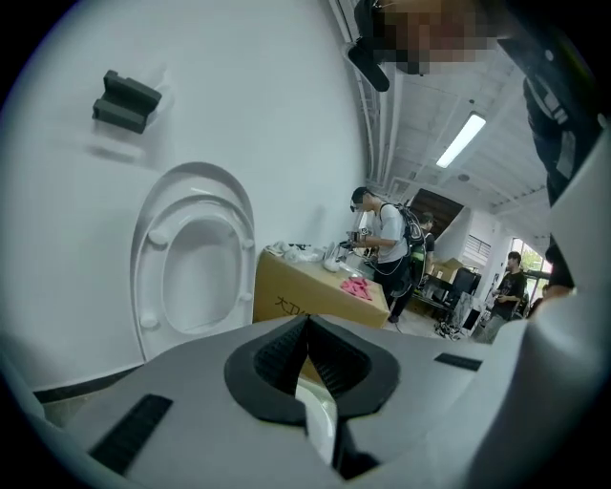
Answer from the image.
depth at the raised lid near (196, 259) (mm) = 351
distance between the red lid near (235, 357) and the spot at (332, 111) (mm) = can't see any red lid
